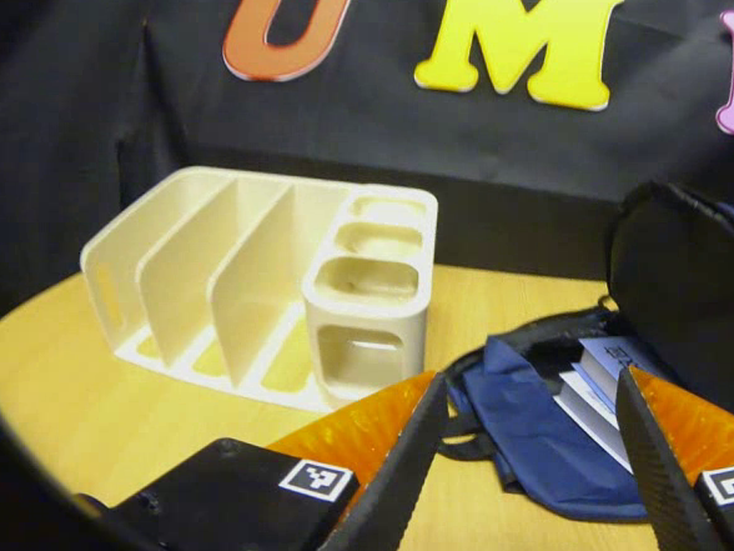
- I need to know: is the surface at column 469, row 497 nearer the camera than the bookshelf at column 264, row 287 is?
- Yes
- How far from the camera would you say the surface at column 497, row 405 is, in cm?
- 33.5 centimetres
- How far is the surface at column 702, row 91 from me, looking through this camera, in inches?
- 16.2 inches
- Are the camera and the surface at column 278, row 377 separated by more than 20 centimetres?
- Yes
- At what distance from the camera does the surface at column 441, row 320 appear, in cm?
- 52.8 centimetres
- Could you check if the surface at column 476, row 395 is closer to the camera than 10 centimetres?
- No
